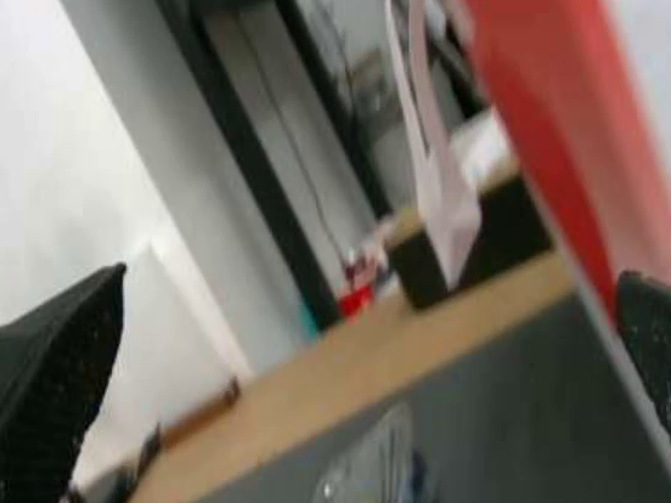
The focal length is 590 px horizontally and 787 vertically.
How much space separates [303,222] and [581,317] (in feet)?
2.316

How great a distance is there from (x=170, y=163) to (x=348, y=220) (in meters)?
0.521

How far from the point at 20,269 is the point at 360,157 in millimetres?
829

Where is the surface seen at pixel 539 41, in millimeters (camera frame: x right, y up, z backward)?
(59, 45, -172)

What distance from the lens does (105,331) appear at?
0.108 m

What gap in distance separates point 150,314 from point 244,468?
289 millimetres

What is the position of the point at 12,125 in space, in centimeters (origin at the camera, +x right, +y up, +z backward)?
(-51.9, 15.1, -92.6)

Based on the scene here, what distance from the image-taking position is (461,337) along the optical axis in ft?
2.062

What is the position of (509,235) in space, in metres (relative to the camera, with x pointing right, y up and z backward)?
(0.192, 0.013, -0.653)

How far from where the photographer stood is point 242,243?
41.92 inches

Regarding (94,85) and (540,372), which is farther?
(94,85)

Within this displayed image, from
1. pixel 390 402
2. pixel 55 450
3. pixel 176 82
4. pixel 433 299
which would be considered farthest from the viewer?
pixel 176 82

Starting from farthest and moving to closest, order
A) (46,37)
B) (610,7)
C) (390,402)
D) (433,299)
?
(46,37) → (433,299) → (390,402) → (610,7)

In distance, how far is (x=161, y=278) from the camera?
0.886m

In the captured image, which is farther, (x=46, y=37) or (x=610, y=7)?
(x=46, y=37)

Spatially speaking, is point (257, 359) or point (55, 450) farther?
point (257, 359)

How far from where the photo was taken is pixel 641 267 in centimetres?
17.3

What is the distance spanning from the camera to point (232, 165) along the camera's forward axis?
44.25 inches

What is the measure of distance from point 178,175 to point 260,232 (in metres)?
0.212

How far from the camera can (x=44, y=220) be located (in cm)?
96.2

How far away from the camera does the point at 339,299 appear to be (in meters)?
1.137

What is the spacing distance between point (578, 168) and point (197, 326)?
789 millimetres

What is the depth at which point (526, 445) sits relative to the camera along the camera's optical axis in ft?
1.428
